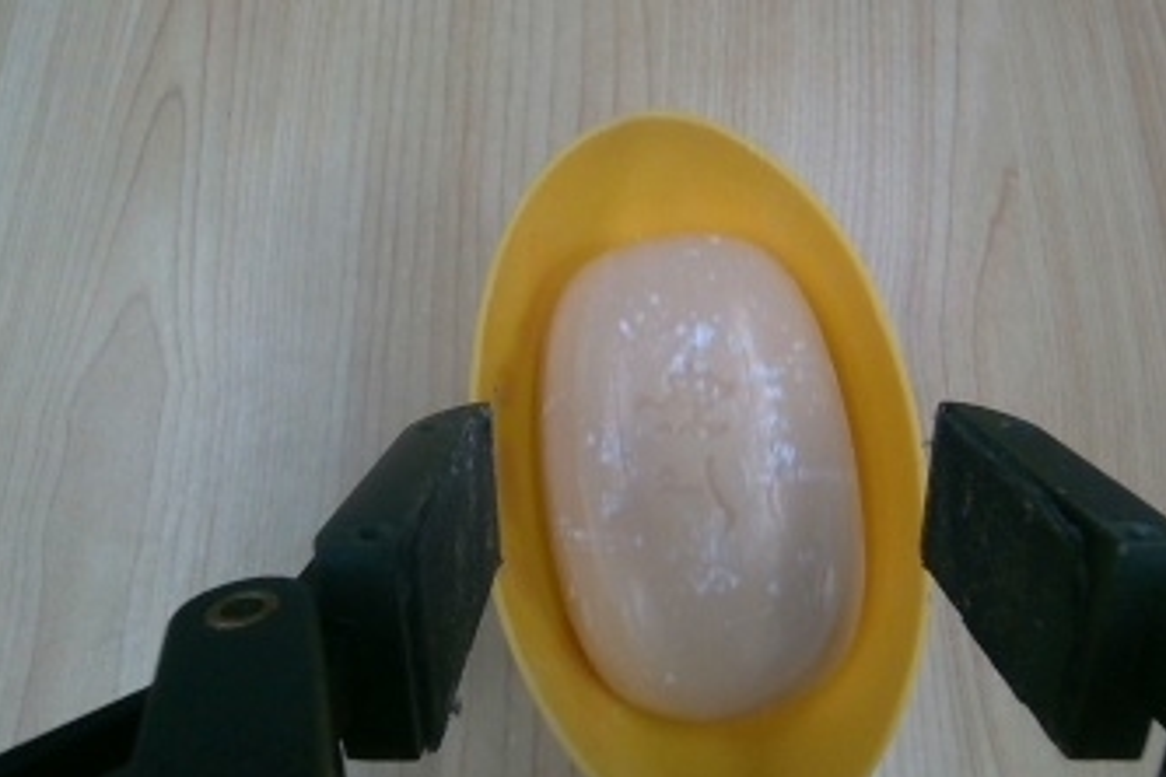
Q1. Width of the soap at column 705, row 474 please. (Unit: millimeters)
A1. 53 millimeters

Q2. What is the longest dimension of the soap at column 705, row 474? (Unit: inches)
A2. 3.4 inches

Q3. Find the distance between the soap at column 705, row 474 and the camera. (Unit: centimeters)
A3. 12.9 centimeters

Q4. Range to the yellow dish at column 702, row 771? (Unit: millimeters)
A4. 125 millimeters

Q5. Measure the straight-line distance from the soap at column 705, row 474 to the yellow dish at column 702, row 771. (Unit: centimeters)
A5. 4.9 centimeters

